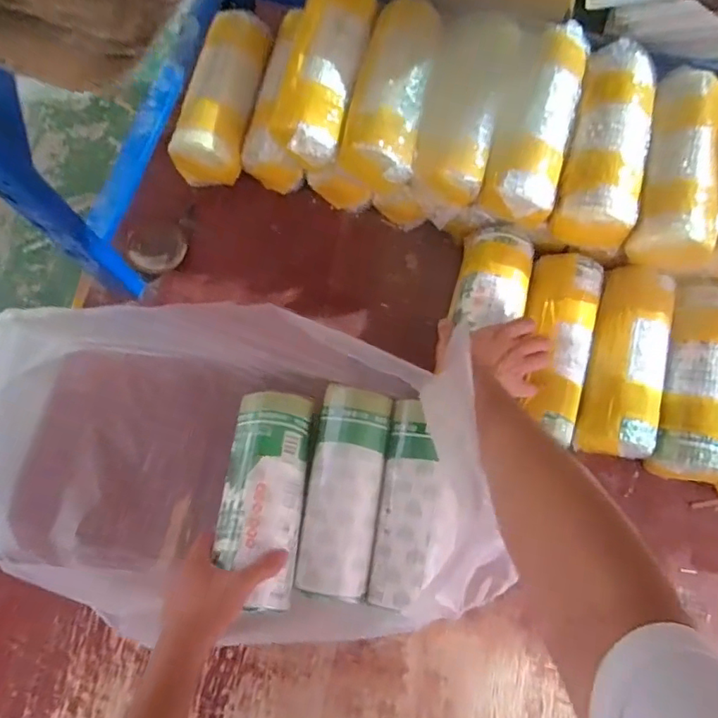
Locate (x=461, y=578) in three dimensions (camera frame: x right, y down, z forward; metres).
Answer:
(0.098, 0.210, 0.487)

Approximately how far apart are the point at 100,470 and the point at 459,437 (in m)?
0.475

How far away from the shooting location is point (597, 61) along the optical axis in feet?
2.237

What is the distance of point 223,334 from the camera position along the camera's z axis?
24.14 inches

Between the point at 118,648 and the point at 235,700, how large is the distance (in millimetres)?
153

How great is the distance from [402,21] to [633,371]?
0.547 meters

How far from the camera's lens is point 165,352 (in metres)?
0.655

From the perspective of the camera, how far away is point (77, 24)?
174.2cm

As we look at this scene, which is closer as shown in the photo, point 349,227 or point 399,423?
point 399,423

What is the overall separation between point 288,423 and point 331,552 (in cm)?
15.4

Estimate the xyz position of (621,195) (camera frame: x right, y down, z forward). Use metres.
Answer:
(0.320, -0.198, 0.625)

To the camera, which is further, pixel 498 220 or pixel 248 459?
pixel 498 220

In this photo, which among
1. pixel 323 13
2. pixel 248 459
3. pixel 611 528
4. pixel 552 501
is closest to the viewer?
pixel 611 528

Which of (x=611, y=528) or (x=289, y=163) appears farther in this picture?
(x=289, y=163)

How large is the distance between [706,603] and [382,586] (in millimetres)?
417

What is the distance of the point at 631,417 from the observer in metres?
0.606

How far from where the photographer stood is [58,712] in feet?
1.938

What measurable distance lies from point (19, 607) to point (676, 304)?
0.906 m

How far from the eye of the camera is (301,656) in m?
0.614

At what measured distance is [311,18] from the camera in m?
0.684

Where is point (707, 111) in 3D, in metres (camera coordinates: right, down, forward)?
(0.434, -0.308, 0.641)

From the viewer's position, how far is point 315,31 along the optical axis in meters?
0.662

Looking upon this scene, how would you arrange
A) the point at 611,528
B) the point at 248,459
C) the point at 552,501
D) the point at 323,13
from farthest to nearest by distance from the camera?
the point at 323,13
the point at 248,459
the point at 552,501
the point at 611,528
